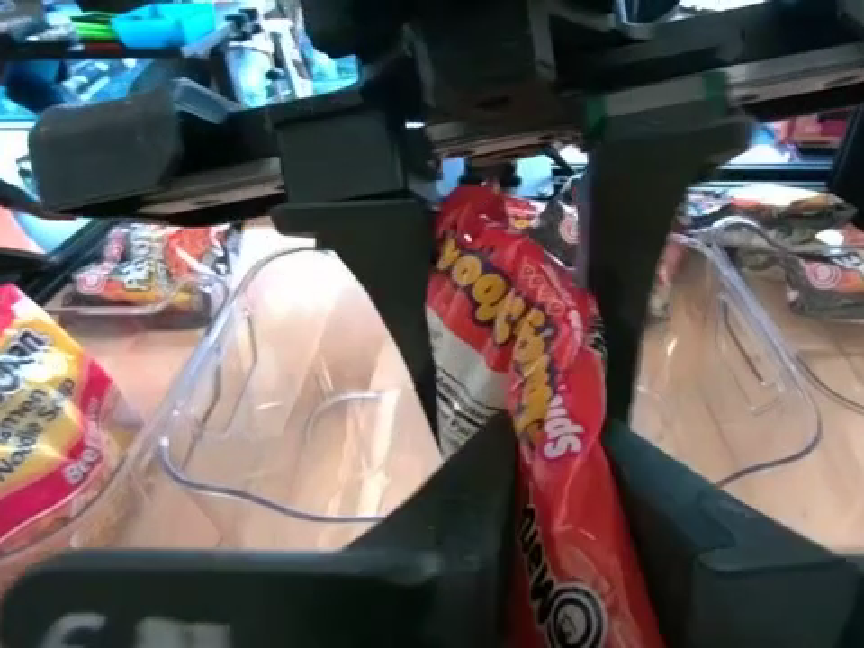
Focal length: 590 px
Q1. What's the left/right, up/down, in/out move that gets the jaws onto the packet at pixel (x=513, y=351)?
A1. 0.6 centimeters to the left, then 1.5 centimeters up, then 0.2 centimeters forward.

